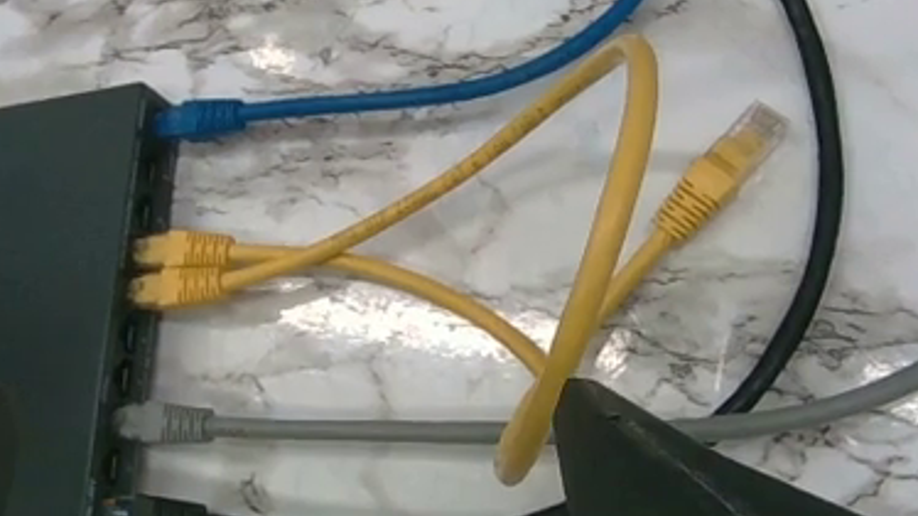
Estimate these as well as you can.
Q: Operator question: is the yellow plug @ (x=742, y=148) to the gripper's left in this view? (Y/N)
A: N.
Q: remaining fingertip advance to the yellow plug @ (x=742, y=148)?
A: 0.111 metres.
